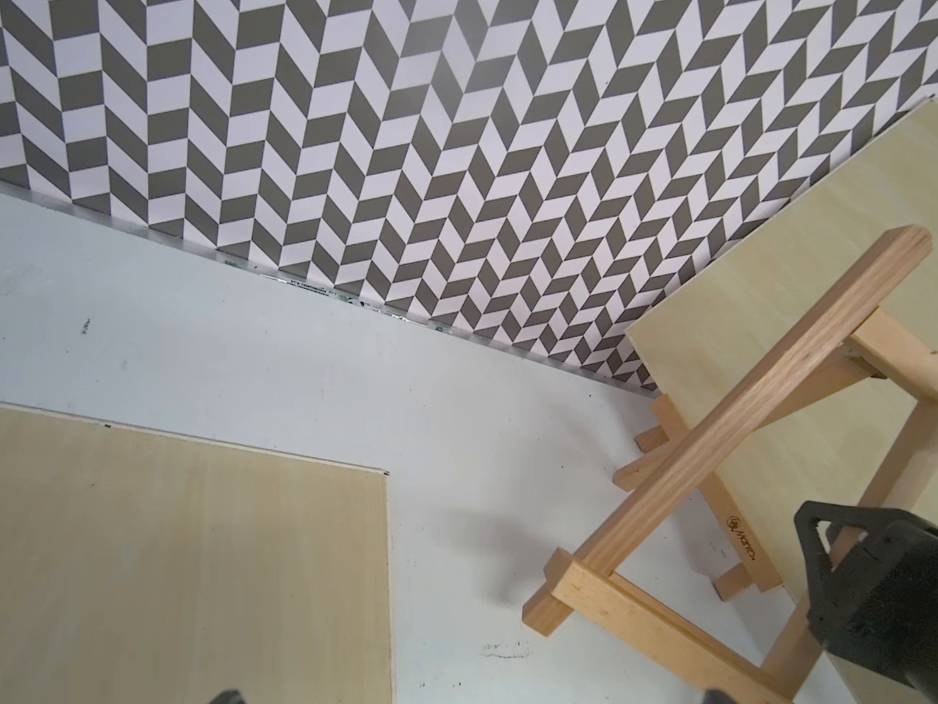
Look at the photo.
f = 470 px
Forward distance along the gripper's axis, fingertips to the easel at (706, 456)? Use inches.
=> 6.4 inches
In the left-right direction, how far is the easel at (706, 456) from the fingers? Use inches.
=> right: 5.9 inches
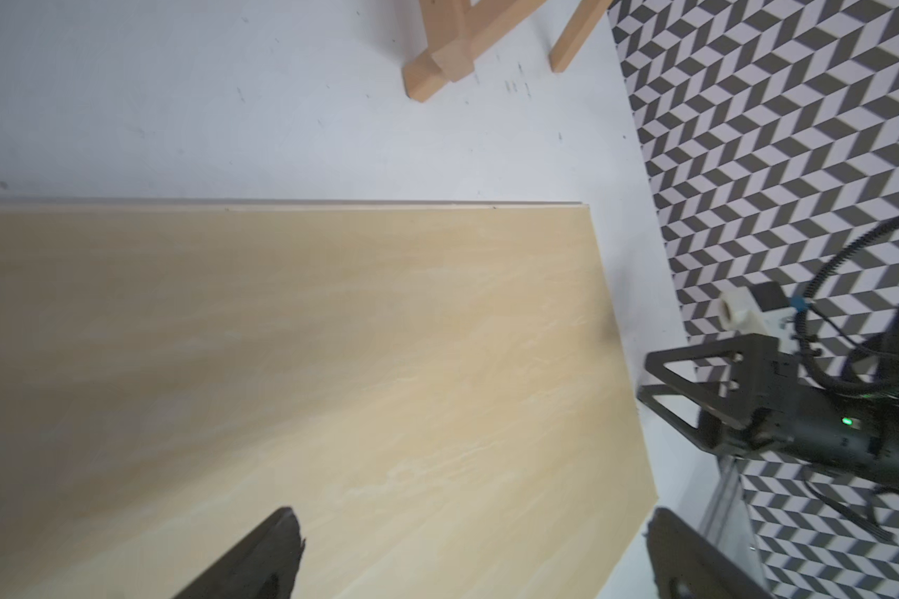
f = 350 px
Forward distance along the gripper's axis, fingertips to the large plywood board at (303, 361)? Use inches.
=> 3.2 inches
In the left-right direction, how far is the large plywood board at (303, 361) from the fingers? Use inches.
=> left: 2.7 inches
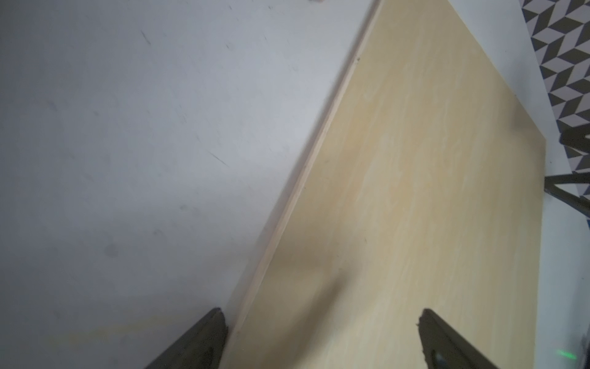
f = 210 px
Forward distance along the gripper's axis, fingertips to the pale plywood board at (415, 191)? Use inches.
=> 3.1 inches
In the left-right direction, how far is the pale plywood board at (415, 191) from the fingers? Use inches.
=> right: 3.2 inches
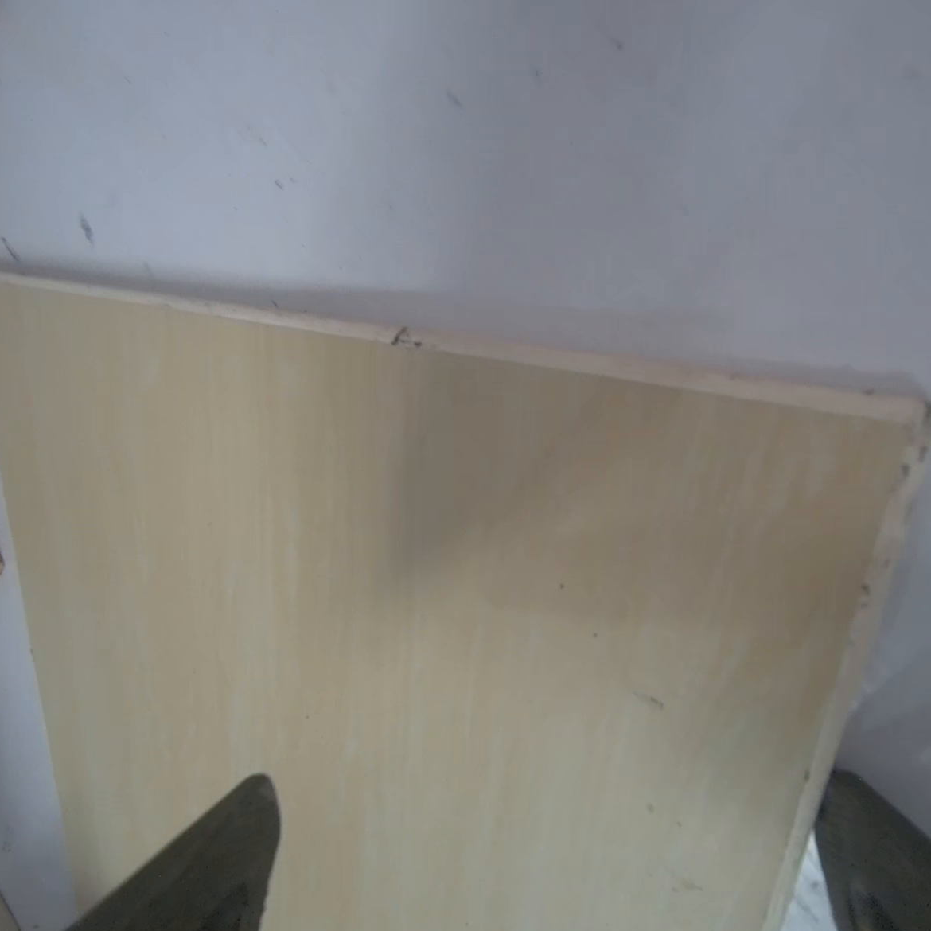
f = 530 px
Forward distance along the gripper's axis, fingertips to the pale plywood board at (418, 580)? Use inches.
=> 1.4 inches
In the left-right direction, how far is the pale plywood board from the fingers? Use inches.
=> left: 0.9 inches
